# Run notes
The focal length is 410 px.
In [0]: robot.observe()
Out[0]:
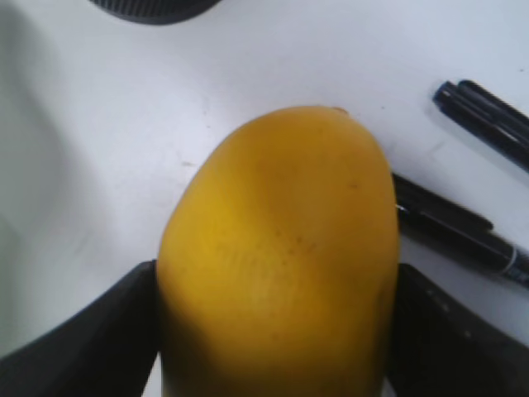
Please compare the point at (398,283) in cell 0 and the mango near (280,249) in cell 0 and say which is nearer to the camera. the mango near (280,249) in cell 0
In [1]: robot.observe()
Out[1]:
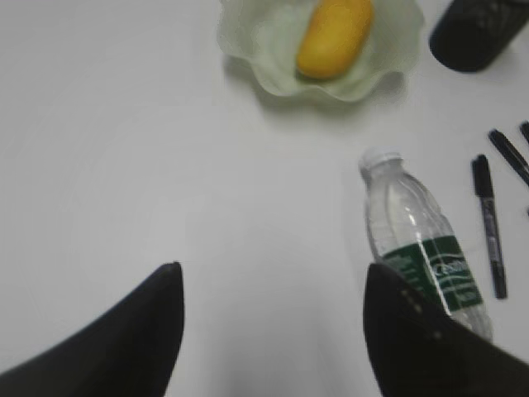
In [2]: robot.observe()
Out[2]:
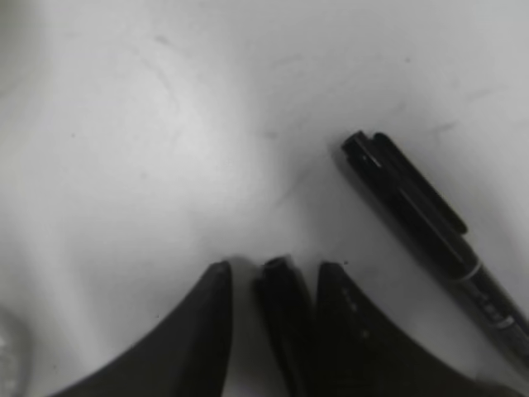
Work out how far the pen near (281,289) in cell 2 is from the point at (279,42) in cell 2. 0.072 m
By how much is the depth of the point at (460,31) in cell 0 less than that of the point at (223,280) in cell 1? 0.201 m
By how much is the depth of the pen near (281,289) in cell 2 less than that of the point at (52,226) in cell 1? 0.226 m
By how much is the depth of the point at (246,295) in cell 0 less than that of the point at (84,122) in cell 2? 0.043 m
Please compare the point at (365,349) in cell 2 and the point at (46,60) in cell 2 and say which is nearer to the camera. the point at (365,349) in cell 2
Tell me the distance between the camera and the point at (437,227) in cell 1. 0.318 m
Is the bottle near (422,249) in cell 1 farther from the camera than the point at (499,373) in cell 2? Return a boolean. true
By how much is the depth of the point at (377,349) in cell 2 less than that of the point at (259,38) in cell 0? 0.069 m
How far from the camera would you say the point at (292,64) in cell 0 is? 0.142 m
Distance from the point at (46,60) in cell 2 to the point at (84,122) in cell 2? 0.021 m
